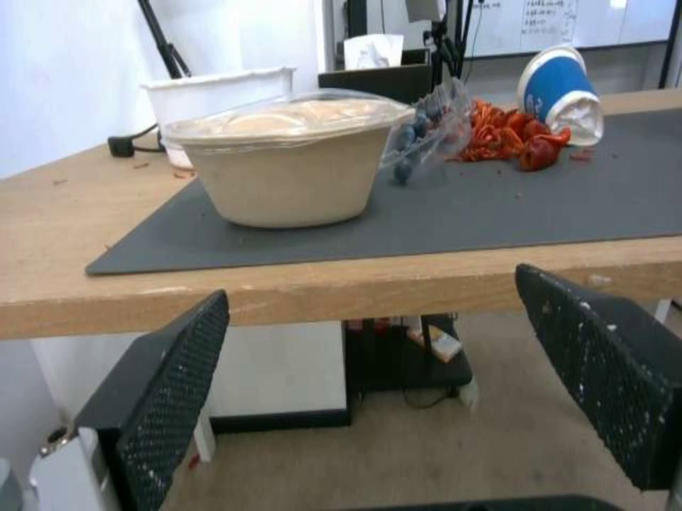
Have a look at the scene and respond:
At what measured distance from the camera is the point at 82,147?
84.9 centimetres

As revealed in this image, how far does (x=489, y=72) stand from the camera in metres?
2.497

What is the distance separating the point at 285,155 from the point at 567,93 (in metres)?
0.395

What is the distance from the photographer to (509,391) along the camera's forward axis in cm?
120.4

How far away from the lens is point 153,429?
76mm

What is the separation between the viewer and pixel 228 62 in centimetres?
78.4

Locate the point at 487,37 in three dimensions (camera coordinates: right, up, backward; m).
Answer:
(0.983, 1.113, -2.290)

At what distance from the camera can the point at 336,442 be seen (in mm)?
1088

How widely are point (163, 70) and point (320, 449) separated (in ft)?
2.936

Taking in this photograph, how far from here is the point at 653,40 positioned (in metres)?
2.363

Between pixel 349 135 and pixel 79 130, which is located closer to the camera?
pixel 349 135

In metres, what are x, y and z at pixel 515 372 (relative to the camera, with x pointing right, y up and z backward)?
(0.649, -0.316, -1.275)

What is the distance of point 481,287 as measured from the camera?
0.717ft

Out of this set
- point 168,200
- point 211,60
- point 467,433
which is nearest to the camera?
point 168,200

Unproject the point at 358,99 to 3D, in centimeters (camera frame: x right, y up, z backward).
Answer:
(1.8, 11.8, -34.0)

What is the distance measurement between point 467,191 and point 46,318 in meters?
0.351

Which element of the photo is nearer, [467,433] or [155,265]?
[155,265]

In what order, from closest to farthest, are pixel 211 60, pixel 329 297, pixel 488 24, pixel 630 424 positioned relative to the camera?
pixel 630 424 < pixel 329 297 < pixel 211 60 < pixel 488 24

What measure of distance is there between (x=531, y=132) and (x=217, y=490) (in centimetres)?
103.6

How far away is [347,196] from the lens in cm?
27.4

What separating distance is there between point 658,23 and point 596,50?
0.397m

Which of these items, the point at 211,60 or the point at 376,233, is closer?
the point at 376,233

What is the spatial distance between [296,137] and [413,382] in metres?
1.036
